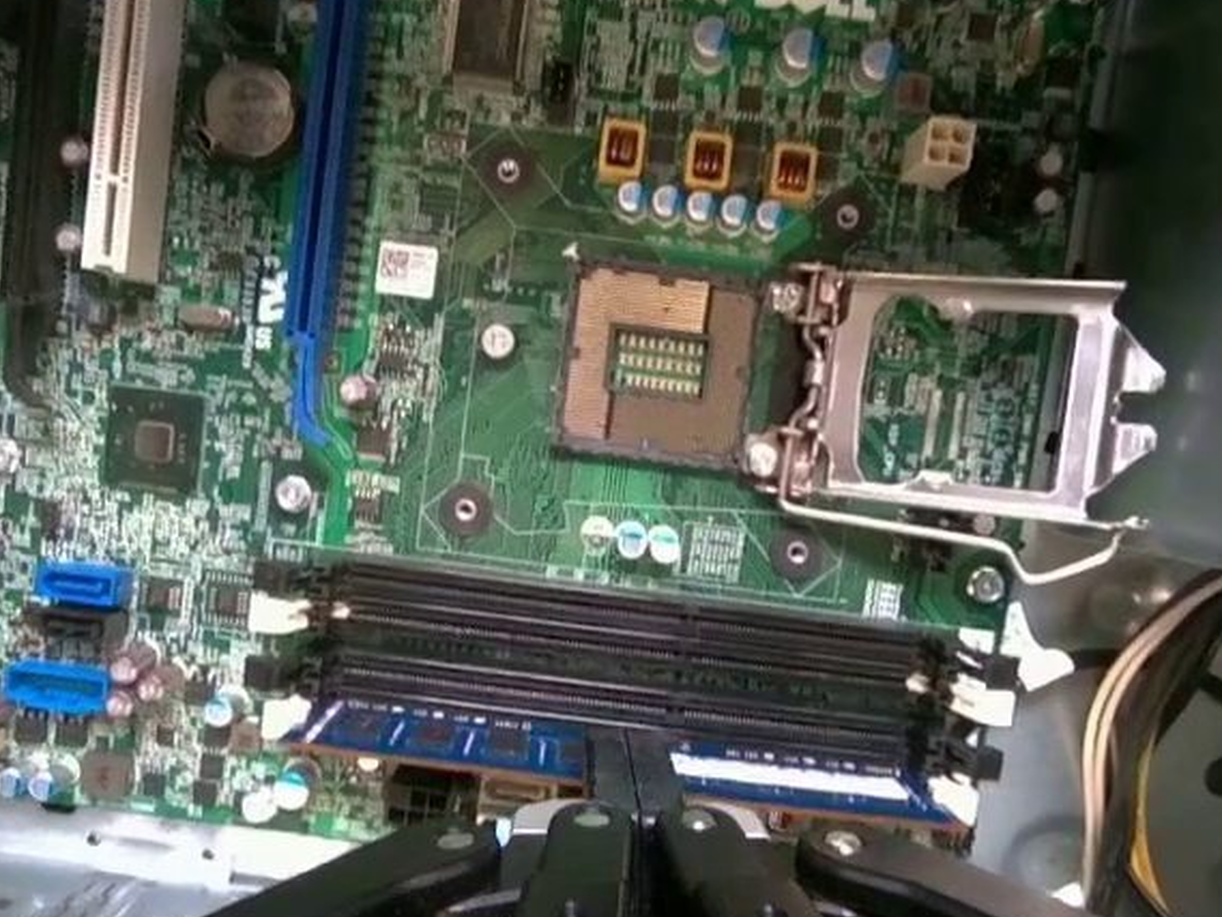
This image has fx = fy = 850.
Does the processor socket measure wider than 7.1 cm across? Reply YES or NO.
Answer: NO
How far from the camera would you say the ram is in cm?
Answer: 17.4 cm
